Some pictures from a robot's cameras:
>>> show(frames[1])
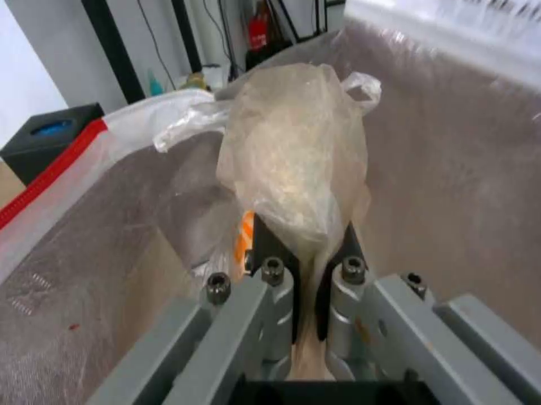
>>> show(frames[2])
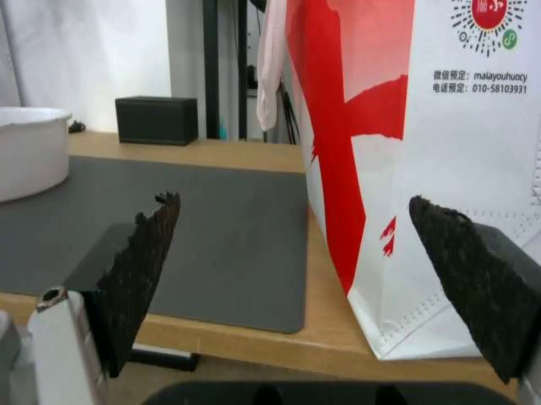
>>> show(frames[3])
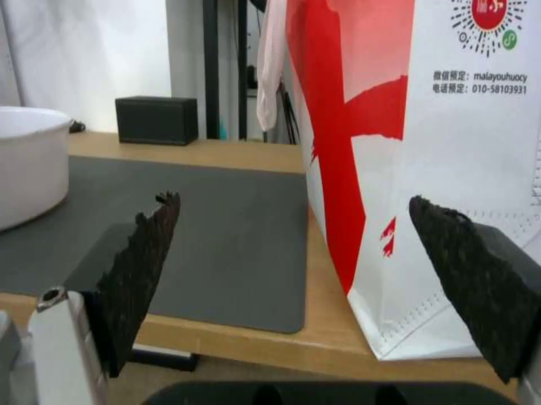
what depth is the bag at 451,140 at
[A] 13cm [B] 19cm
B

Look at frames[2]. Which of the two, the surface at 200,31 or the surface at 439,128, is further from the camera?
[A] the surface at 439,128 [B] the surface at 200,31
B

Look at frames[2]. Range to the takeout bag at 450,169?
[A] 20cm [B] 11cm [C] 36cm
A

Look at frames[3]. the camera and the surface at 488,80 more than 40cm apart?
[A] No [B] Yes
A

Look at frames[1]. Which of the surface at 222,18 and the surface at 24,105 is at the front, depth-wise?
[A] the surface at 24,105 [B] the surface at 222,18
A

